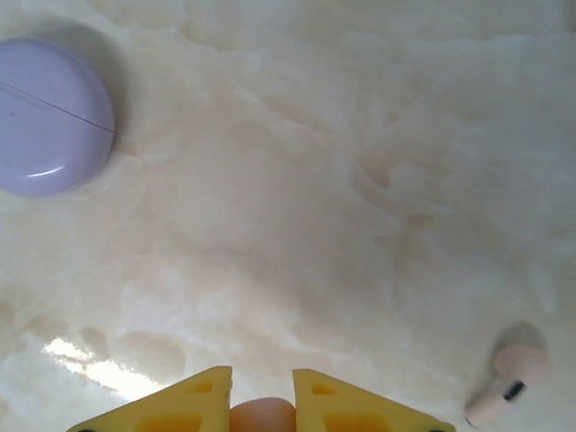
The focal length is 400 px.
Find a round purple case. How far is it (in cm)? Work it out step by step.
Location: (33, 116)
Endpoints: (34, 38), (34, 196)
Span in pixels = 196 - 38 = 158 px
Real span ≈ 4.8 cm
Depth = focal length · real span / span in pixels = 400 · 4.8 / 158 = 12.2 cm
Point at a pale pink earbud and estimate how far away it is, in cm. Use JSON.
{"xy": [262, 427], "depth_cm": 8.6}
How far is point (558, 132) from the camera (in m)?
0.127
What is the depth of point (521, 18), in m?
0.125
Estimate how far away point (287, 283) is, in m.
0.137
